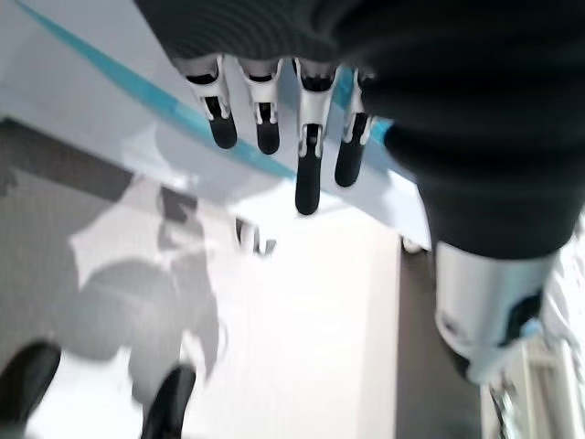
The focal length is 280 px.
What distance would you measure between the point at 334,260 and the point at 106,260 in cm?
67.6

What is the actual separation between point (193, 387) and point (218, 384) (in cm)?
8.1

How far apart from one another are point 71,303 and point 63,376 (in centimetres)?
13.0

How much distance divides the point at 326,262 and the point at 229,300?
1.252ft

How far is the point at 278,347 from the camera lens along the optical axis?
2.582ft

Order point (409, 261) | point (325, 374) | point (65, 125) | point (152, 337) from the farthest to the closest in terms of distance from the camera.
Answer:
point (409, 261), point (325, 374), point (152, 337), point (65, 125)

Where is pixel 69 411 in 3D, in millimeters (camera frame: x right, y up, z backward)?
(-389, -301, -504)

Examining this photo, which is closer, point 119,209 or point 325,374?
point 119,209

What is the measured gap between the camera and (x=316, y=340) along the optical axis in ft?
2.872

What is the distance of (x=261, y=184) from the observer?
46.2 centimetres

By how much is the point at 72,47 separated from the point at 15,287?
1.396ft

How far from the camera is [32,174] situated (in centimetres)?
53.5

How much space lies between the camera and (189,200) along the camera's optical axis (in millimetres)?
692

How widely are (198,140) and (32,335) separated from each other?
1.489ft

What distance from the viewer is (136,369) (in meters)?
0.578

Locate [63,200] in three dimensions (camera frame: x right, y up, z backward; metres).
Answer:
(-0.442, 0.081, -0.558)

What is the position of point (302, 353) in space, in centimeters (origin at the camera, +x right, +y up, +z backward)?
(4.1, -33.0, -83.2)

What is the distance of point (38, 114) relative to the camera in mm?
414

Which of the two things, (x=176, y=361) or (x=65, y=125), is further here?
(x=176, y=361)

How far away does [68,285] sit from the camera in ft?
1.765

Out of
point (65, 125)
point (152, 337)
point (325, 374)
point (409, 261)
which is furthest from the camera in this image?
point (409, 261)

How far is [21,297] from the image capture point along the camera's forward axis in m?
0.495

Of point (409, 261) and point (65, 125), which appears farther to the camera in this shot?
point (409, 261)
